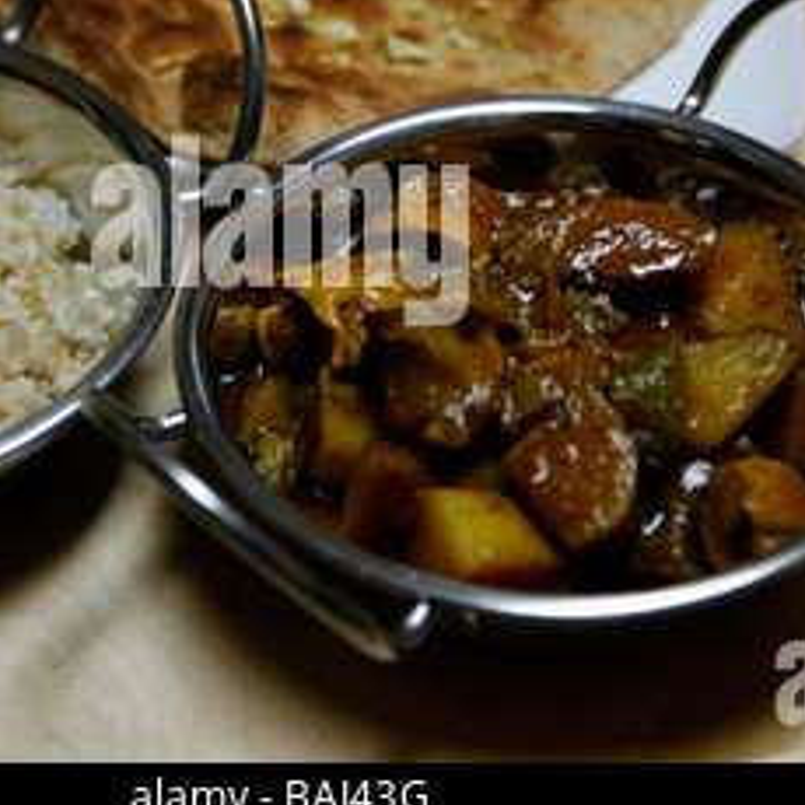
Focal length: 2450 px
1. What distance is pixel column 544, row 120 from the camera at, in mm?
495
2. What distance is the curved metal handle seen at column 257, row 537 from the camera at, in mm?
413
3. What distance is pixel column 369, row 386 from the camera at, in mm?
463
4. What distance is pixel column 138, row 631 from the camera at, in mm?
463
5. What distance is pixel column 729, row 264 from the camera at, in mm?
481
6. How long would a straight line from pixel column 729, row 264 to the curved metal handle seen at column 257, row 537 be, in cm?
12.3
